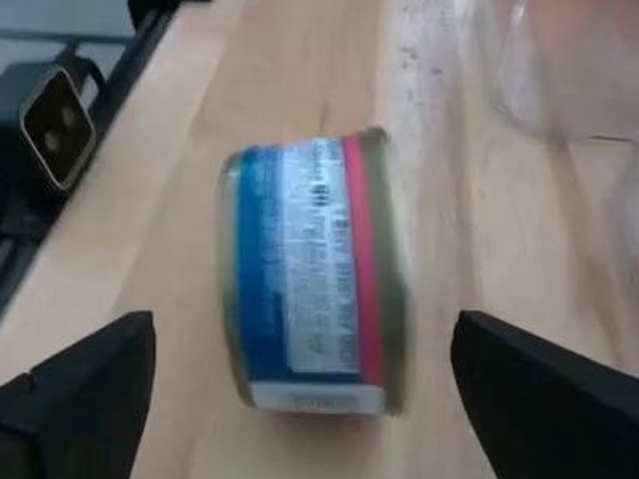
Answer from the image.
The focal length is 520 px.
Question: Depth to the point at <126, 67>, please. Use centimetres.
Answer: Looks like 31.2 centimetres.

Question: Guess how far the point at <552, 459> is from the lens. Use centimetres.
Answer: 8.0 centimetres from the camera.

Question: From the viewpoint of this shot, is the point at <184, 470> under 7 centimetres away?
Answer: No.

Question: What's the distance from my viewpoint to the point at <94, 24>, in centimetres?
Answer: 193.4 centimetres, roughly.

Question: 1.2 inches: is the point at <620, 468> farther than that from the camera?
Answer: Yes.

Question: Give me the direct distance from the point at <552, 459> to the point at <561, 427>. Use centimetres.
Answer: approx 0.6 centimetres

